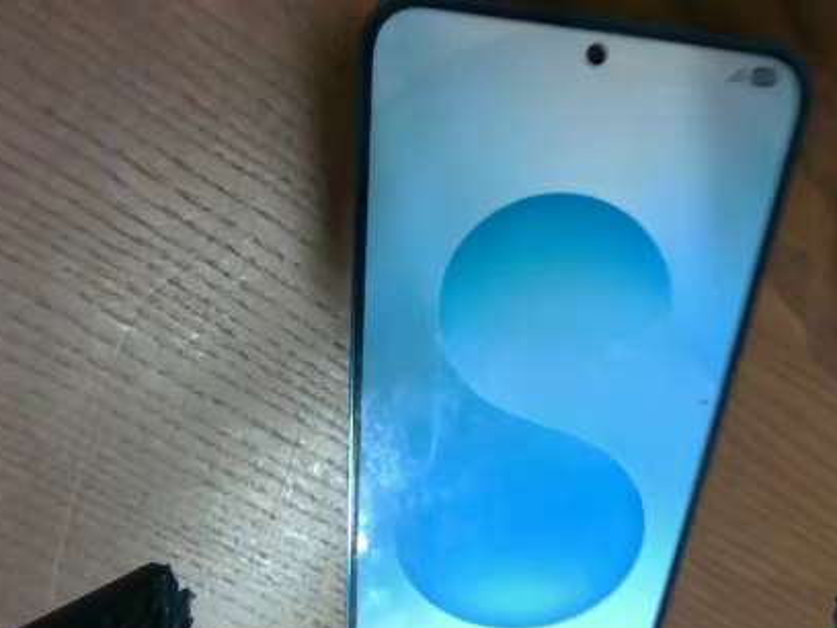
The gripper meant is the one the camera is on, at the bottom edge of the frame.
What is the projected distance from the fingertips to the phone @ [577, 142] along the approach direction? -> About 1.8 in.
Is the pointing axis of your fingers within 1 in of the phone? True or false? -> False
